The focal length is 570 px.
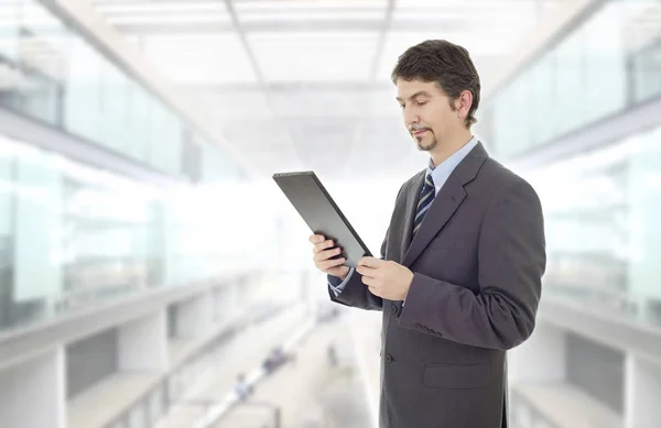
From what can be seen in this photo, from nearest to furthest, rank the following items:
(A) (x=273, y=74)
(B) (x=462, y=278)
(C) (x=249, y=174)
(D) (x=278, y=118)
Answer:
(B) (x=462, y=278), (A) (x=273, y=74), (D) (x=278, y=118), (C) (x=249, y=174)

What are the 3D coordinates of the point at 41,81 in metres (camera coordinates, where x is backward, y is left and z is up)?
(-2.55, 1.29, 0.59)

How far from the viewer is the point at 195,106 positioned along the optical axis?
5305 millimetres

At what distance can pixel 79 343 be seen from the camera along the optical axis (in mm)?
4219

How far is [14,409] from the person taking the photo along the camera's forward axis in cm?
289

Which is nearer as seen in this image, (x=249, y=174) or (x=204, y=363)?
(x=204, y=363)

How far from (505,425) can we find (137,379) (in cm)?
446

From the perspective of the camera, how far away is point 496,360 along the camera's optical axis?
0.92 meters

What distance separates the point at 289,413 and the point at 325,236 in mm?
3992

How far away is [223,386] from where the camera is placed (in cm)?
618

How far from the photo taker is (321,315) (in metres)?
9.65

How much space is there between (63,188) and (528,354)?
3617 millimetres

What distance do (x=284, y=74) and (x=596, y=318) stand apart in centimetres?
280

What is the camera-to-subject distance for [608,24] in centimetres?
261

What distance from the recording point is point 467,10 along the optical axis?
330 cm

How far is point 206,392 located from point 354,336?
2585 mm

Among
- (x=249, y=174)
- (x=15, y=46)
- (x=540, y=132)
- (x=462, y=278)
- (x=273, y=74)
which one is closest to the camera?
(x=462, y=278)

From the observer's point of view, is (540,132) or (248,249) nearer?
(540,132)

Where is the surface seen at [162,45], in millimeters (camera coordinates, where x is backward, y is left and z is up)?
(-3842, 1130, 1133)

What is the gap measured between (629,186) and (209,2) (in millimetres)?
2295

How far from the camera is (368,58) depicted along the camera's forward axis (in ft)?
13.4

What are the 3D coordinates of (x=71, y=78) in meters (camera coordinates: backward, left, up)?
(-2.92, 1.33, 0.69)

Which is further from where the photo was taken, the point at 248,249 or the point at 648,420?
the point at 248,249
